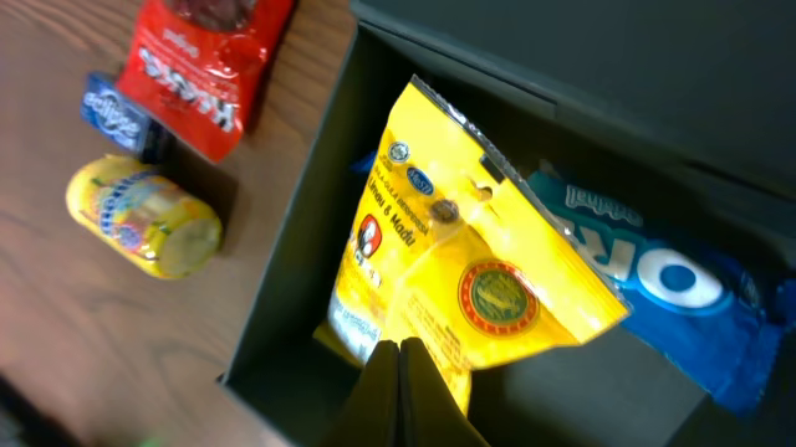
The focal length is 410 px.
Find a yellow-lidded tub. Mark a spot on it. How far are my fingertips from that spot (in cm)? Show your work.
Where the fingertips would meet: at (393, 369), depth ≈ 9.5 cm
Yellow-lidded tub: at (144, 216), depth ≈ 24.7 cm
Forward = object depth − fingertip depth = 24.7 − 9.5 = 15.2 cm
Right of the fingertips ≈ -15.4 cm
Down from the fingertips ≈ -3.8 cm
Straight-line distance = √(forward² + right² + down²) = √(15.2² + (-15.4)² + (-3.8)²) = 22.0 cm
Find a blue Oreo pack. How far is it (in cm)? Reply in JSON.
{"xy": [692, 293], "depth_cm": 13.1}
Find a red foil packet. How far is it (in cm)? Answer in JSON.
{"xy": [203, 39], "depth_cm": 23.8}
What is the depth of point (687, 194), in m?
0.163
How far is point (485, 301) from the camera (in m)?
0.143
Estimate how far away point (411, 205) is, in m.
0.155
